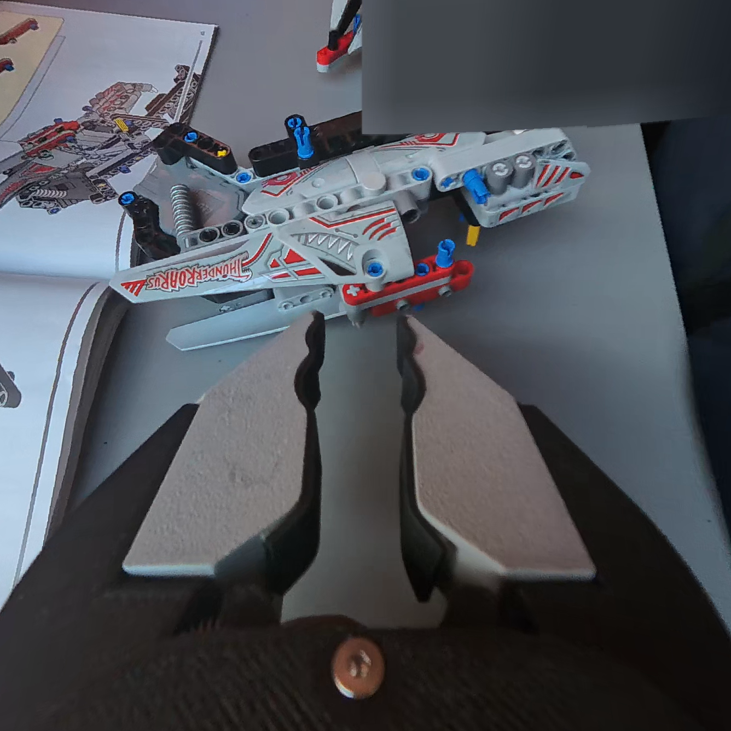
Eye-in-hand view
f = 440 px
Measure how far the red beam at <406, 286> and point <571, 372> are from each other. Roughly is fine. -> 9 centimetres
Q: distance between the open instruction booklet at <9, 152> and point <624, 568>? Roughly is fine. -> 27 centimetres
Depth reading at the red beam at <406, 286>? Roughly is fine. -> 15 centimetres
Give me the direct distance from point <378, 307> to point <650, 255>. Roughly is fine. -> 16 centimetres
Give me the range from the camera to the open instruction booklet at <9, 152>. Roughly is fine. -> 20 centimetres
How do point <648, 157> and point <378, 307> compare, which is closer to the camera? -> point <378, 307>
